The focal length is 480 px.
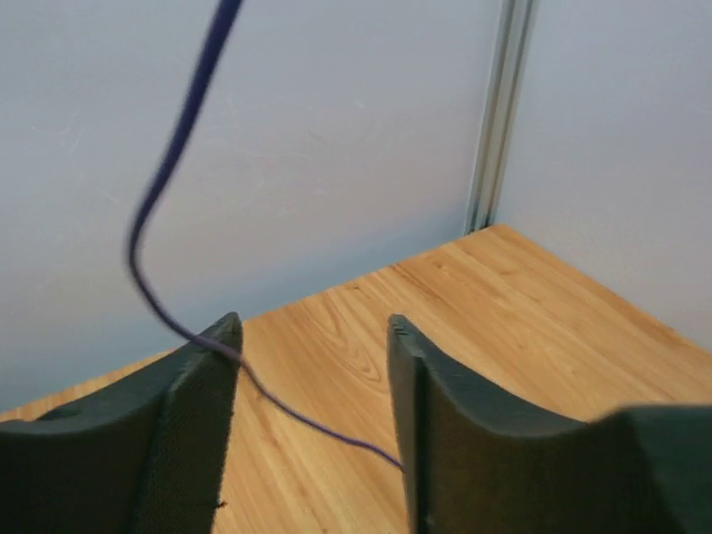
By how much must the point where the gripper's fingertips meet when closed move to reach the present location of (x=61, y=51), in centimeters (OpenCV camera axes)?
(-22.9, -19.6, 22.9)

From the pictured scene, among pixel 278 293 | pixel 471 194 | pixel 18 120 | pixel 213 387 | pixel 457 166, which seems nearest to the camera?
pixel 213 387

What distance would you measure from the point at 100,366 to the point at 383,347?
1.086 ft

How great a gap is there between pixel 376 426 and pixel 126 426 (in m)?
0.420

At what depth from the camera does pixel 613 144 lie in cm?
55.5

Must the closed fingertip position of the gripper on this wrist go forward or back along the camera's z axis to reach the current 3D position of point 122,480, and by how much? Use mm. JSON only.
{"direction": "back", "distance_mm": 86}

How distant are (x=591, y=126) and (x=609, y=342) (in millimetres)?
251

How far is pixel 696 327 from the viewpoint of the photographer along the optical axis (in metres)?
0.540

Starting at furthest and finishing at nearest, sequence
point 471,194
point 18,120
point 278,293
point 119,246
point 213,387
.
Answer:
point 471,194
point 278,293
point 119,246
point 18,120
point 213,387

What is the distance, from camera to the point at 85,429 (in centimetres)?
5.7

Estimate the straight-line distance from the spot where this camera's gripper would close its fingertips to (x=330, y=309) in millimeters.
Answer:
443

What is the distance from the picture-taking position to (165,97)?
17.26 inches

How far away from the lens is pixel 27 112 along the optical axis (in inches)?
15.23

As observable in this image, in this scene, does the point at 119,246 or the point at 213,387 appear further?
the point at 119,246

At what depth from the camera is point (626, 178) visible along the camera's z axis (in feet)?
1.819

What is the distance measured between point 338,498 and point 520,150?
1.665ft

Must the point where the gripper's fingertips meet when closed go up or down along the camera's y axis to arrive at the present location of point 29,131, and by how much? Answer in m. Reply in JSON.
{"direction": "up", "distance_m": 0.135}

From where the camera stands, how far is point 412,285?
2.056ft

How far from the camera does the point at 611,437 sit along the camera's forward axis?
3.8cm

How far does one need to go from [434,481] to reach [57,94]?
448 millimetres

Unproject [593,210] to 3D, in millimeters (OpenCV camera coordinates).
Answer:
(295, -70, 605)

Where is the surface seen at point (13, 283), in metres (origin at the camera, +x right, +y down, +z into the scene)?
(-0.337, 0.016, 0.453)

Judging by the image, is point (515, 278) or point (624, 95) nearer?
point (624, 95)

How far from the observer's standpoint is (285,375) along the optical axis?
50.8 cm

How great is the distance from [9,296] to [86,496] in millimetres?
509

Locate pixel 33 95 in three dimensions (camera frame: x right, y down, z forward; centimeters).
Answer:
(-26.9, -14.3, 38.3)

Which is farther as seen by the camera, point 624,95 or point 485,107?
point 485,107
